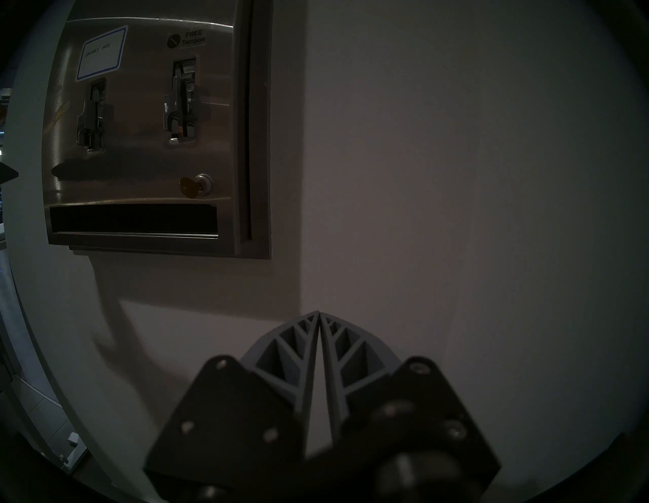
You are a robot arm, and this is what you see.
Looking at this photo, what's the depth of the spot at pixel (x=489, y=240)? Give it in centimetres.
29.2 cm or so.

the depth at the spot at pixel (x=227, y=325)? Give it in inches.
Estimated at 13.6 in.

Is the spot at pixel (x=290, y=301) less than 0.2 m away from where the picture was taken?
no

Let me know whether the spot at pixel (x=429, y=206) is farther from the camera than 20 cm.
yes

